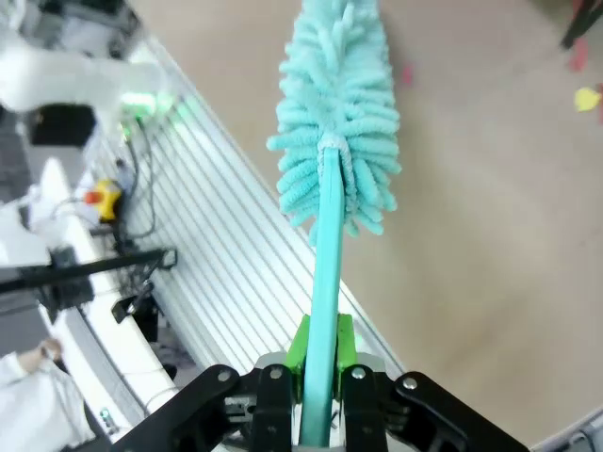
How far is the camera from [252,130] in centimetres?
45.7

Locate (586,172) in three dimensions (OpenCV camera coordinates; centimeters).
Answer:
(29.6, -6.3, 25.0)

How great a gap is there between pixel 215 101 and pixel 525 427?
0.63m

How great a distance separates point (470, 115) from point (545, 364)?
294 mm

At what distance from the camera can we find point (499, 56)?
27.8 centimetres

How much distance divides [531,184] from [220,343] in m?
0.64

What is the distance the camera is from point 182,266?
721 mm

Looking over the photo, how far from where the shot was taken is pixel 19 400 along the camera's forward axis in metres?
0.89

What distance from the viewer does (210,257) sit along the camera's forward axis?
0.68 m

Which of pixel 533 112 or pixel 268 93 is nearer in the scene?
pixel 533 112

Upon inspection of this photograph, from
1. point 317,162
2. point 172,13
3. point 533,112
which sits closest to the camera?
point 317,162

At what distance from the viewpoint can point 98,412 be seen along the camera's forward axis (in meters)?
0.91

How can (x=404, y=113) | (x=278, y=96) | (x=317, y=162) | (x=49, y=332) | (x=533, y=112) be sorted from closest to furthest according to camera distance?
1. (x=317, y=162)
2. (x=533, y=112)
3. (x=404, y=113)
4. (x=278, y=96)
5. (x=49, y=332)

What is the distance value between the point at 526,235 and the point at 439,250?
9.9 cm

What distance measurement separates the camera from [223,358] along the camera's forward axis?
70.9cm

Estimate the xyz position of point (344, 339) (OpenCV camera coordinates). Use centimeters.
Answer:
(1.9, 3.7, 11.8)

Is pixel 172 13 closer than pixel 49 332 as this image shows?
Yes

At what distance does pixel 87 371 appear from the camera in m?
0.90

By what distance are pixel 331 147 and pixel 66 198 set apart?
94.9 centimetres

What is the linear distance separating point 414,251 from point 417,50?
22.8cm

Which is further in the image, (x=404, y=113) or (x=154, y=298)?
(x=154, y=298)

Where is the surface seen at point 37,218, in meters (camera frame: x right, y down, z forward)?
(-0.778, -0.051, 0.849)

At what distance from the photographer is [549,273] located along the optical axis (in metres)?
0.29
